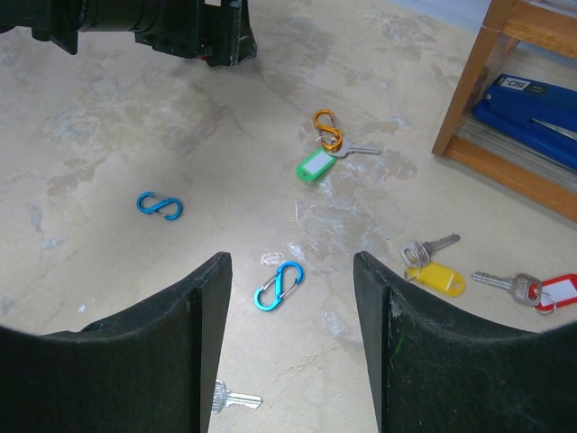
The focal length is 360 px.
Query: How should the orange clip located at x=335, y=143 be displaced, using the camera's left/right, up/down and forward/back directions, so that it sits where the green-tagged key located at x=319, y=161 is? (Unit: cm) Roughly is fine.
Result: left by 2 centimetres, down by 2 centimetres, back by 0 centimetres
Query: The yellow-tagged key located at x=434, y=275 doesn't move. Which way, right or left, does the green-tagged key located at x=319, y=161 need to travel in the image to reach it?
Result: right
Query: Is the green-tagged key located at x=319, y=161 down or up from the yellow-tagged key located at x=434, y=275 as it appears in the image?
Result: up
